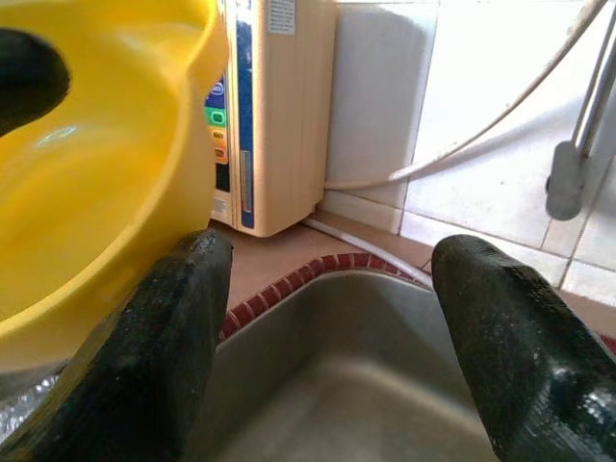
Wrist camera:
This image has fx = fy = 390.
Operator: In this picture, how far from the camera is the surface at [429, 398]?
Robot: 442 mm.
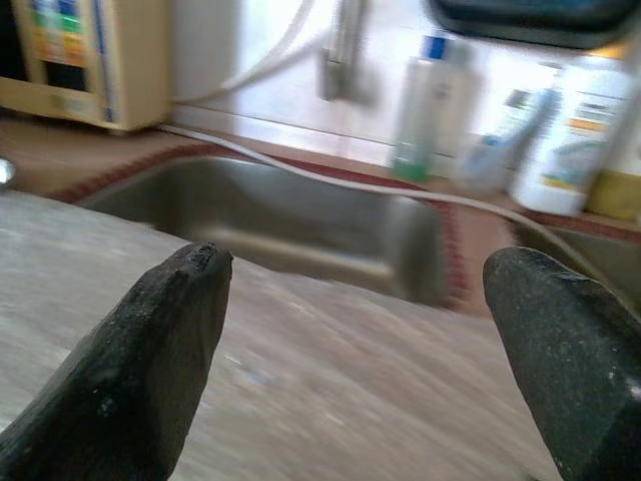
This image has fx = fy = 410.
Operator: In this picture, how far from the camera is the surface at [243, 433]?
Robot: 184 mm.
